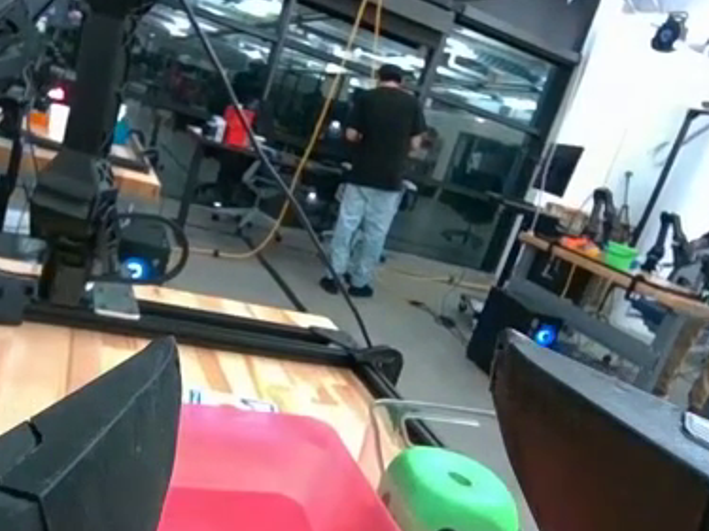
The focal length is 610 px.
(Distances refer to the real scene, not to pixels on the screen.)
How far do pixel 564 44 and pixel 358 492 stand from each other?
5.829m

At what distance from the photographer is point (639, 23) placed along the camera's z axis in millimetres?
5310

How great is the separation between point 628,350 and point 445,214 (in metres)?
2.686

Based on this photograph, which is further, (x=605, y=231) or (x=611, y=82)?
(x=611, y=82)

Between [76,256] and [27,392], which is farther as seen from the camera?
[76,256]

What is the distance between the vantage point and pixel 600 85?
17.813 ft

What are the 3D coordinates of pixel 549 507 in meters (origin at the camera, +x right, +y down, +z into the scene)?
(0.030, 0.038, 0.100)

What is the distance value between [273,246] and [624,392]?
4.722 meters

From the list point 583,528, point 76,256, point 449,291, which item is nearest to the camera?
point 583,528

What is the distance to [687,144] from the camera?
387.1 centimetres

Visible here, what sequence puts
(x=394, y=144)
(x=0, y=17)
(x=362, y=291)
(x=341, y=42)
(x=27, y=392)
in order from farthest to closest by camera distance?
(x=341, y=42), (x=362, y=291), (x=394, y=144), (x=27, y=392), (x=0, y=17)

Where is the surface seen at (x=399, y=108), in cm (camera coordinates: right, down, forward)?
(26.8, -96.8, 384.4)

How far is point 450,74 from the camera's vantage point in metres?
5.397

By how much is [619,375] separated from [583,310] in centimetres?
39.9

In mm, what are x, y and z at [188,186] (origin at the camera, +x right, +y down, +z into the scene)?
(-1203, -573, 4337)

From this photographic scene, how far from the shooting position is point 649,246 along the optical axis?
3.763 m

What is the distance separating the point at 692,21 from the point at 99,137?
18.224ft

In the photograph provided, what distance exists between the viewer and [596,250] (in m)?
3.616

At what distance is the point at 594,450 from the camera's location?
0.085m

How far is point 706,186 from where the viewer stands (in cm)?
378.3

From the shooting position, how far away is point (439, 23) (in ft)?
16.376

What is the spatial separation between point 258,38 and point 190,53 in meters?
0.661

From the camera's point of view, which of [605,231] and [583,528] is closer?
[583,528]
